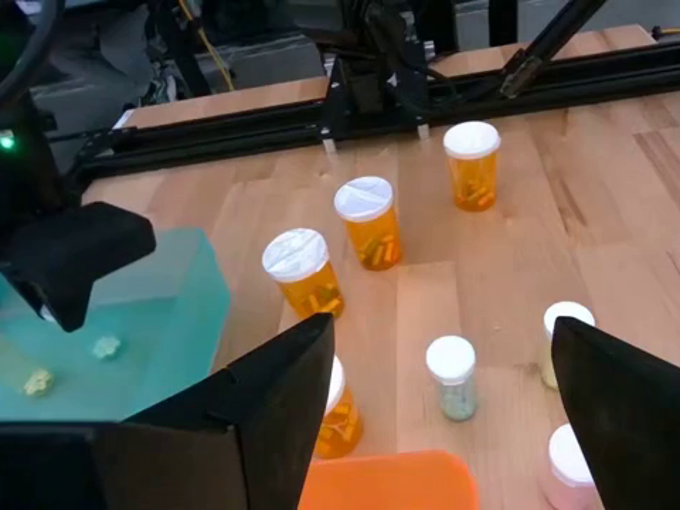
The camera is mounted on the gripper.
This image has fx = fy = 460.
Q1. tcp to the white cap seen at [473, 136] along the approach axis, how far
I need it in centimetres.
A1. Approximately 29.6 cm.

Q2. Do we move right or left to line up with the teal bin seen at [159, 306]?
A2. My answer: left.

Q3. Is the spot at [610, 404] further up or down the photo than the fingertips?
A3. In the photo, the spot at [610, 404] appears further down.

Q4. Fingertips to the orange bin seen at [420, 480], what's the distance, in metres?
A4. I estimate 0.143 m.

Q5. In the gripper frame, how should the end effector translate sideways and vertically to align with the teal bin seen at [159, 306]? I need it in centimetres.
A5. It's 22.6 cm left and 12.0 cm down.

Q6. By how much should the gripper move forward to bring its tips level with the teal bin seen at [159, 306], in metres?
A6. Roughly 0.265 m.

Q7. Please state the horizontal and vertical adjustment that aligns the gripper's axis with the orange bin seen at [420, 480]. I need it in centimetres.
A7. Go 0.2 cm left and 12.1 cm down.

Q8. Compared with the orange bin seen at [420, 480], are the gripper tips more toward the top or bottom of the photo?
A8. The gripper tips are nearer the top of the photo than the orange bin seen at [420, 480].

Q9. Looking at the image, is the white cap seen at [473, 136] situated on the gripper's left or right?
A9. Looks like right.

